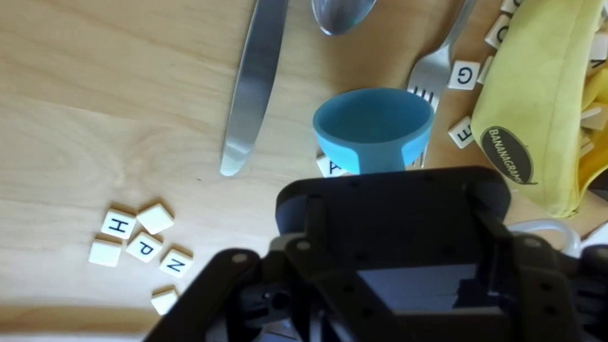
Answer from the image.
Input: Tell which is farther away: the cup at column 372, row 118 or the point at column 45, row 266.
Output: The point at column 45, row 266.
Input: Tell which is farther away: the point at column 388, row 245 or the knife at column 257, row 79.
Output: The knife at column 257, row 79.
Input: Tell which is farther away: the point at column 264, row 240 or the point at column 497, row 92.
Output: The point at column 264, row 240.
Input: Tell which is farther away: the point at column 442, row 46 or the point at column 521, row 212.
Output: The point at column 521, row 212.
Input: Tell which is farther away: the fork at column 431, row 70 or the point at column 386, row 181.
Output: The fork at column 431, row 70.
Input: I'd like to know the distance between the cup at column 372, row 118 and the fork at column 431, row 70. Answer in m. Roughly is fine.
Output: 0.07 meters.
